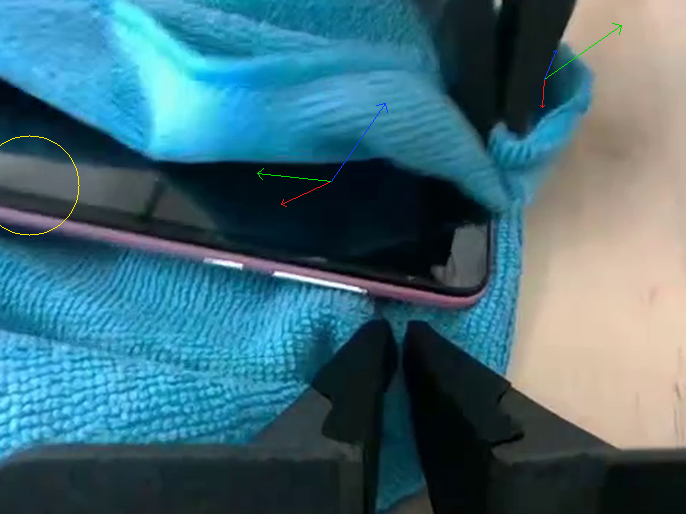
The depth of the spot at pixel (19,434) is 8.8 centimetres.
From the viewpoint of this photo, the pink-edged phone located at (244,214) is 12.2 centimetres away.
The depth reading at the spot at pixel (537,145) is 12.4 centimetres.
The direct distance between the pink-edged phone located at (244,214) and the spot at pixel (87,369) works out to 5.0 centimetres.
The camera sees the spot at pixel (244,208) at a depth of 12.3 centimetres.
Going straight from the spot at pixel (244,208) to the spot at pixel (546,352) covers 8.1 centimetres.
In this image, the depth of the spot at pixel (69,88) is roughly 11.3 centimetres.
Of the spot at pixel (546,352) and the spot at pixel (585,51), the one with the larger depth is the spot at pixel (585,51).
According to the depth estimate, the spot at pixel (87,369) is 9.5 centimetres from the camera.
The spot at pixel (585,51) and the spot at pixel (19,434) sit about 19.2 centimetres from each other.
